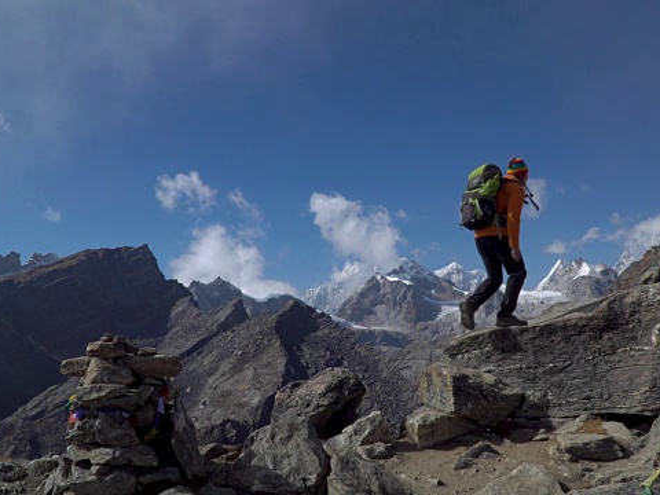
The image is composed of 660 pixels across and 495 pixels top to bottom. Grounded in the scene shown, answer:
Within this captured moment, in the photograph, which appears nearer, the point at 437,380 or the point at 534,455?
the point at 534,455

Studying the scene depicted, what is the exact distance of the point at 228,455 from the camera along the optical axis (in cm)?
1284

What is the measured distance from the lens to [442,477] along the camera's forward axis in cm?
981

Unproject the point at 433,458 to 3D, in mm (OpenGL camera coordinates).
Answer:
(2261, -4584, -10781)

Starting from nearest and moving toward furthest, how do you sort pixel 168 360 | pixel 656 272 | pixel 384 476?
pixel 384 476
pixel 168 360
pixel 656 272

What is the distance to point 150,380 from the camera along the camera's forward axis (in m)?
11.2

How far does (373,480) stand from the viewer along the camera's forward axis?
28.8ft

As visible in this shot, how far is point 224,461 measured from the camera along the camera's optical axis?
38.7 ft

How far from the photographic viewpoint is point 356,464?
9.26 meters

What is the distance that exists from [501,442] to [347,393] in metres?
5.19

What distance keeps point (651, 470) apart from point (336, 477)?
5.11 m

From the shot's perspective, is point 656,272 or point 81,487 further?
point 656,272

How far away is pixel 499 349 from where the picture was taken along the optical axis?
1277 cm

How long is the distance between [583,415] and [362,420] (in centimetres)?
520

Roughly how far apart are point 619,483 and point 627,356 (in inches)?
179

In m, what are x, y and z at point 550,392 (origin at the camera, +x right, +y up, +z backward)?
(5.29, -3.48, -11.82)

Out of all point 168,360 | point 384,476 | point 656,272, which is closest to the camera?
point 384,476

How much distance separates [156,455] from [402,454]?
17.4 ft

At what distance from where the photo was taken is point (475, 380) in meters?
11.7

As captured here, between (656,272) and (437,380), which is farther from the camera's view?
(656,272)

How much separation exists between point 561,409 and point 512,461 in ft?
8.31

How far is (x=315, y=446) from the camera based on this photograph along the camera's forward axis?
34.0 feet

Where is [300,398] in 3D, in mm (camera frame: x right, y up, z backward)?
(-896, -4619, -15332)
